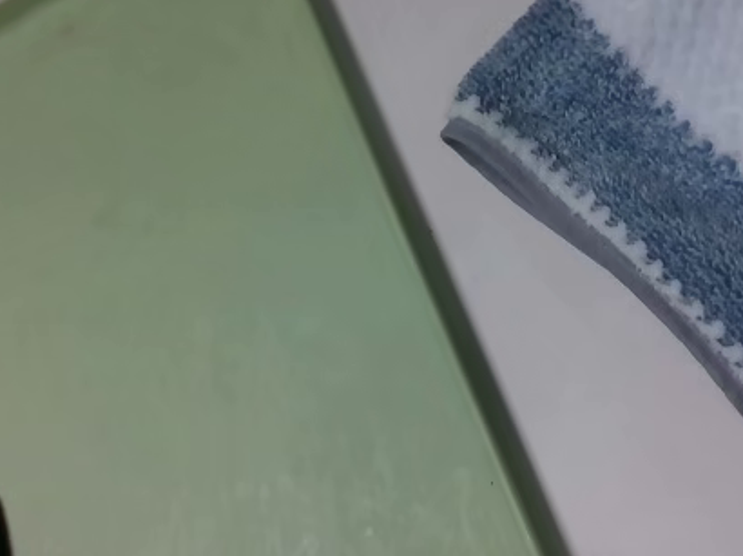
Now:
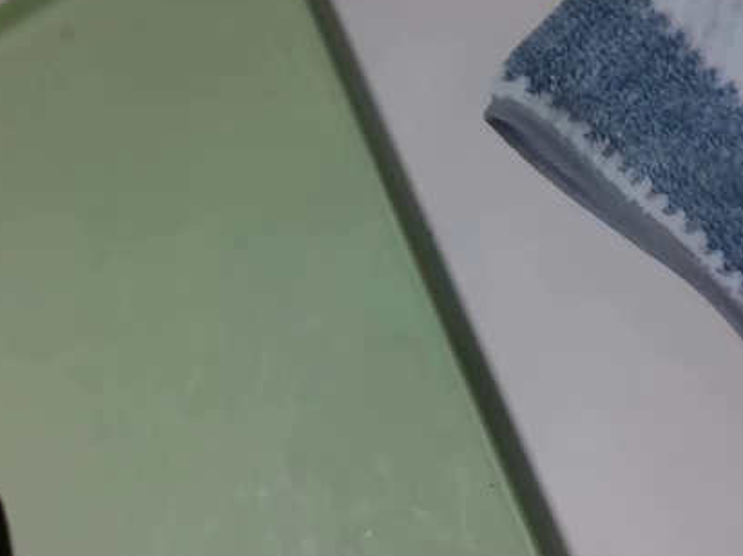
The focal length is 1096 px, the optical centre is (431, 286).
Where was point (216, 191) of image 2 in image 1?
[187, 212]
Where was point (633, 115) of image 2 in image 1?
[579, 133]
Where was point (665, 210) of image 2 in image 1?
[608, 223]
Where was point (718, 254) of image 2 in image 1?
[657, 264]
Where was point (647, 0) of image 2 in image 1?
[591, 23]
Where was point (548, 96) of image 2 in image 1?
[497, 115]
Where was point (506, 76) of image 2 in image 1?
[458, 97]
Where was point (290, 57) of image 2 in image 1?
[256, 80]
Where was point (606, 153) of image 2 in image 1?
[552, 168]
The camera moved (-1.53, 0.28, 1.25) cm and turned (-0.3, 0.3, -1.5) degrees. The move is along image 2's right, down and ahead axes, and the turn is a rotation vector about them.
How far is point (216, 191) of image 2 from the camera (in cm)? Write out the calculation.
In image 1: (187, 212)
Lens distortion: small
With the camera's turn undone = (187, 212) rotated by (0.3, -0.3, 1.5) degrees = (183, 200)
Shift in x = 183 - 216 = -33 px
Pixels from centre = 183 - 431 = -248 px
Depth = (focal length * move right - pixels from centre * move ahead) / shift = (1096 * (-1.53) - (-248) * 1.25) / (-33) = (-1676.88 - (-310)) / (-33) = -1366.88 / (-33) = 41.4 cm
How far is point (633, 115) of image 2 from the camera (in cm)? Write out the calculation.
In image 1: (579, 133)
Lens distortion: small
With the camera's turn undone = (579, 133) rotated by (0.3, -0.3, 1.5) degrees = (577, 131)
Shift in x = 577 - 633 = -56 px
Pixels from centre = 577 - 431 = 146 px
Depth = (focal length * move right - pixels from centre * move ahead) / shift = (1096 * (-1.53) - 146 * 1.25) / (-56) = (-1676.88 - 182.5) / (-56) = -1859.38 / (-56) = 33.2 cm
